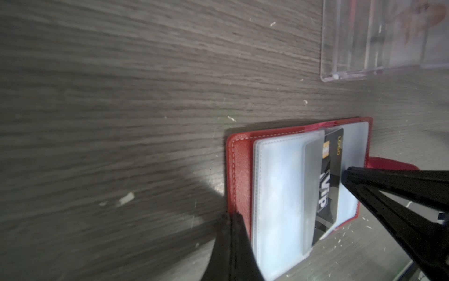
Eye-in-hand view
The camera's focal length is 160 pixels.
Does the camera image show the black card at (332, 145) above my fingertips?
yes
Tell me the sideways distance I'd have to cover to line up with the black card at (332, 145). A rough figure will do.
84 mm right
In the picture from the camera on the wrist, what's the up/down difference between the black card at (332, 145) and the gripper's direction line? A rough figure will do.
25 mm up
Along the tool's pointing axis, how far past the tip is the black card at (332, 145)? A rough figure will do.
45 mm
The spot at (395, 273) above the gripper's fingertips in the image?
no
